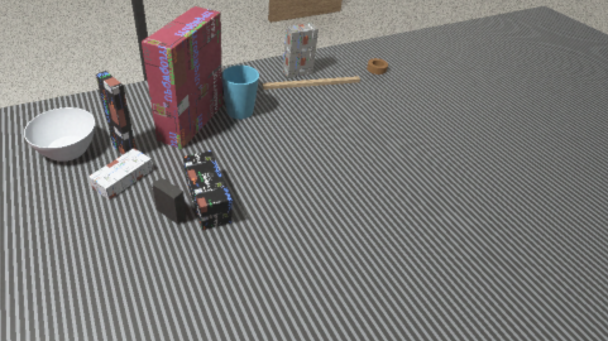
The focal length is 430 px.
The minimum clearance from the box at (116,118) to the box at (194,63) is 0.057 metres.
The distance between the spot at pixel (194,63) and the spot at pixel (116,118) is 0.179 metres.
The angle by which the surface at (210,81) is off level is 90°.
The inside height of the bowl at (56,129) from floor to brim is 0.055 metres.
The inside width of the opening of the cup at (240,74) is 0.076 metres.
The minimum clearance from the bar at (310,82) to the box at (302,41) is 0.031 metres.
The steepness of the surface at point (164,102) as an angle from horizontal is 90°.
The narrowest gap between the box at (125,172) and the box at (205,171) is 0.071 metres.
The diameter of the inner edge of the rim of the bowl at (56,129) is 0.127 metres.
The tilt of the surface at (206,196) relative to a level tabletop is 0°.
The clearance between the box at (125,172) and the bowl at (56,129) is 0.070 metres.
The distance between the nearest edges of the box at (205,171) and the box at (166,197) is 0.019 metres.
